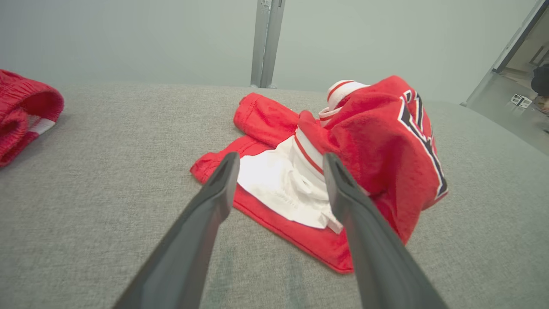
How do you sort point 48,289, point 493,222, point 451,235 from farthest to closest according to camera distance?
point 493,222
point 451,235
point 48,289

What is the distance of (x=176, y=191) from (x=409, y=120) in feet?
0.618

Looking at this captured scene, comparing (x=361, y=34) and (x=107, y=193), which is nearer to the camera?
(x=107, y=193)

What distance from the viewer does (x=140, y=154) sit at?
205mm

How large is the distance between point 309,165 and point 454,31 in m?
0.933

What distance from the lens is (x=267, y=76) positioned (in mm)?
692

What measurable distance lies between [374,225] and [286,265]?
10.6cm

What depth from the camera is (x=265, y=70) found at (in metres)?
0.680

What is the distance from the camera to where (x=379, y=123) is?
0.140 metres

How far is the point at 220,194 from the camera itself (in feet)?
0.259

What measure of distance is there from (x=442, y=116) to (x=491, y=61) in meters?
0.781

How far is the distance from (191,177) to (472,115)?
64.1 cm

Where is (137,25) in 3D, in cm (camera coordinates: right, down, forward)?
(-34.9, -31.1, 51.8)

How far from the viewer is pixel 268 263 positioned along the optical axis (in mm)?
149

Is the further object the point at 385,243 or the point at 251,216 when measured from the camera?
the point at 251,216

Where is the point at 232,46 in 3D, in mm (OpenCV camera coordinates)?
(-122, -294, 604)

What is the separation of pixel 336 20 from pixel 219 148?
60.4 centimetres

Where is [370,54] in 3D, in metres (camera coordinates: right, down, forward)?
(0.335, -0.323, 0.717)

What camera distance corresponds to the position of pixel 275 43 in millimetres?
632

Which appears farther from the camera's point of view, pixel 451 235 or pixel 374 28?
pixel 374 28

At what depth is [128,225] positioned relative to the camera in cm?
15.2

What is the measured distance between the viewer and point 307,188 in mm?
177

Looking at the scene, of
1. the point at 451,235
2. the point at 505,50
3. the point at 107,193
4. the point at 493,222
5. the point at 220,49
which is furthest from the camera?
the point at 505,50
